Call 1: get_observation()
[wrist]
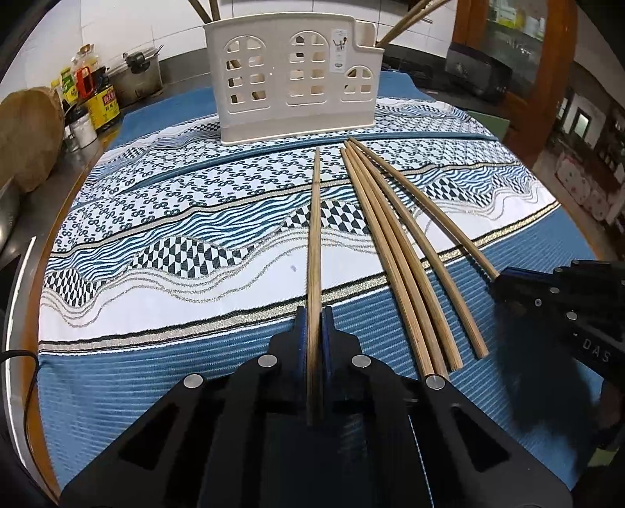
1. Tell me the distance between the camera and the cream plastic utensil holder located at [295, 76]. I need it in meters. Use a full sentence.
From where the picture was taken, the cream plastic utensil holder located at [295, 76] is about 0.194 metres away.
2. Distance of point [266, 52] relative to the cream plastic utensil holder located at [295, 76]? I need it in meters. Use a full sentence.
The segment joining the cream plastic utensil holder located at [295, 76] and point [266, 52] has a length of 0.042 metres.
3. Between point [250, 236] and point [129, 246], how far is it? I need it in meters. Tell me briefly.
Point [129, 246] and point [250, 236] sit about 0.107 metres from each other.
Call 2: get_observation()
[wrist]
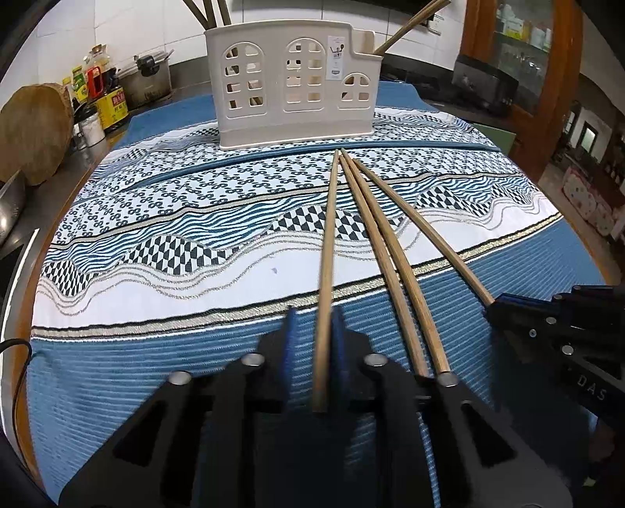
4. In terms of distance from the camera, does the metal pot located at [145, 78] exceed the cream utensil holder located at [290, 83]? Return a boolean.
True
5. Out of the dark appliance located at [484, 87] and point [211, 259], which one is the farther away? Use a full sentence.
From the camera's viewpoint, the farther of the dark appliance located at [484, 87] and point [211, 259] is the dark appliance located at [484, 87].
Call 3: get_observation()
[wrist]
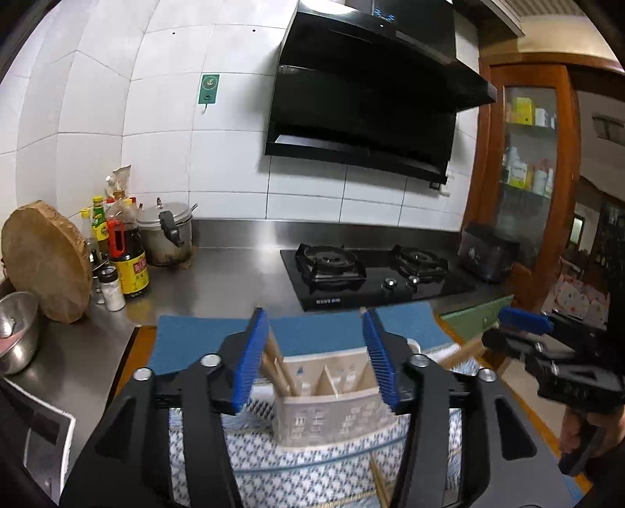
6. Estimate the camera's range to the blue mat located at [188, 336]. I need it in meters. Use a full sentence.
Measured from the camera, the blue mat located at [188, 336] is 0.421 metres away.
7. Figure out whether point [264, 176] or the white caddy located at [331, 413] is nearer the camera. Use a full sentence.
Measured from the camera, the closer of the white caddy located at [331, 413] and point [264, 176] is the white caddy located at [331, 413].
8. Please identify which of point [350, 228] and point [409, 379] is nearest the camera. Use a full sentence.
Comparing how far point [350, 228] and point [409, 379] are from the camera, the nearer is point [409, 379].
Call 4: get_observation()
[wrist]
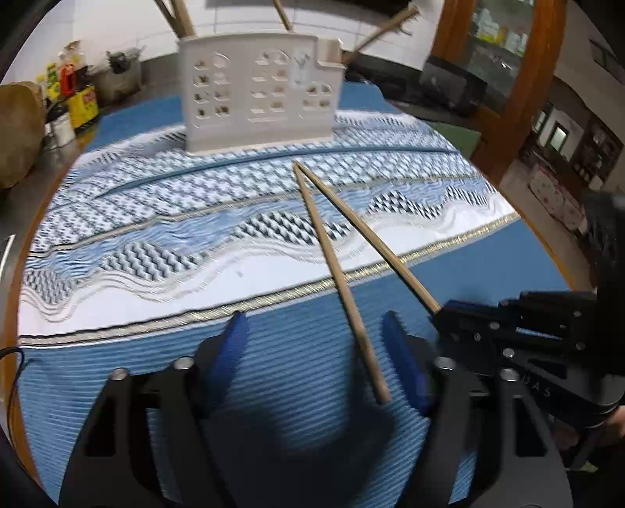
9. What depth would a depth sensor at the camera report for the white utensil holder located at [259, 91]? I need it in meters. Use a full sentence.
The camera's distance to the white utensil holder located at [259, 91] comes out to 0.210 metres.
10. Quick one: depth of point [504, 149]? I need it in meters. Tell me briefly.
Point [504, 149] sits 0.860 metres from the camera.
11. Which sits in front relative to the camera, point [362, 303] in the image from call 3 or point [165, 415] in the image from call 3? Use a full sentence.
Comparing how far point [362, 303] in the image from call 3 and point [165, 415] in the image from call 3 are from the camera, the nearer is point [165, 415] in the image from call 3.
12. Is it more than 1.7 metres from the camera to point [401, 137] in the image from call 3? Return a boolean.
False
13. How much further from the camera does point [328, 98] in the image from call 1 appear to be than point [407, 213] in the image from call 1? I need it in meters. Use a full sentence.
Relative to the camera, point [328, 98] in the image from call 1 is deeper than point [407, 213] in the image from call 1 by 0.047 metres.
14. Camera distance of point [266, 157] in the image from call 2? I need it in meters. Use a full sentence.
Measured from the camera, point [266, 157] in the image from call 2 is 0.234 metres away.
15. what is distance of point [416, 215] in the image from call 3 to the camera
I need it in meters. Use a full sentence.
Point [416, 215] in the image from call 3 has a depth from the camera of 1.186 metres.
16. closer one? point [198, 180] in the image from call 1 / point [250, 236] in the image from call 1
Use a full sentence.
Comparing point [198, 180] in the image from call 1 with point [250, 236] in the image from call 1, the nearer to the camera is point [250, 236] in the image from call 1.
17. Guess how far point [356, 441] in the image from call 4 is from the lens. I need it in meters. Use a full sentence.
The camera depth at point [356, 441] in the image from call 4 is 0.105 metres.
